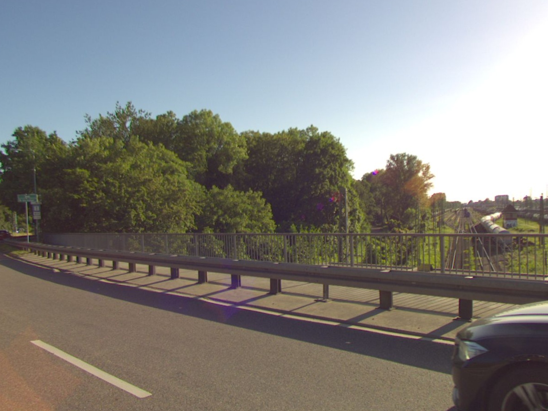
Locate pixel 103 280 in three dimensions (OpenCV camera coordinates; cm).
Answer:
(-471, 201, 1268)

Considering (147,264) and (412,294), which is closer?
(412,294)

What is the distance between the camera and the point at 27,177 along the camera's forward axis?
47225 millimetres

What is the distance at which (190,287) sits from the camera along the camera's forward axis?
10538 mm

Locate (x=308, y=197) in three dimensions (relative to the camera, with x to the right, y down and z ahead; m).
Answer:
(5.04, -1.15, 67.08)

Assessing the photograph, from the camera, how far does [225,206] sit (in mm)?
46285

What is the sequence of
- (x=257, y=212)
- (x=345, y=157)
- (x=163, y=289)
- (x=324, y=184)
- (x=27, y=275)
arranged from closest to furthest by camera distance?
1. (x=163, y=289)
2. (x=27, y=275)
3. (x=257, y=212)
4. (x=324, y=184)
5. (x=345, y=157)

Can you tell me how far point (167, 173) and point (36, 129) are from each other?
20291 mm

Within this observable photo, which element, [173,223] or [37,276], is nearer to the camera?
[37,276]

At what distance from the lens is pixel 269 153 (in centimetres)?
6958

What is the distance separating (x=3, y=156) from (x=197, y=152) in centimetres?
2313

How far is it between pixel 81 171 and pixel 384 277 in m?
35.9

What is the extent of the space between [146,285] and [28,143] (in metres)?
48.9

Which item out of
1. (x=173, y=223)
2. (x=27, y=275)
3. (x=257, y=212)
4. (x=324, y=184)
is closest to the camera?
(x=27, y=275)

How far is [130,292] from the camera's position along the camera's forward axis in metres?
10.5

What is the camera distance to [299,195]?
65.2 m

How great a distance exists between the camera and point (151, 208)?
37997mm

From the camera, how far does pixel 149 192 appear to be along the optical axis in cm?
3802

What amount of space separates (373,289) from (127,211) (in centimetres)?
2828

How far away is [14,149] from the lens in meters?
51.4

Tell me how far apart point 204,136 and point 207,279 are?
55.9 metres

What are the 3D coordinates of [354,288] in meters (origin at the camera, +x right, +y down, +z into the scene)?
(1.60, 1.58, 8.97)
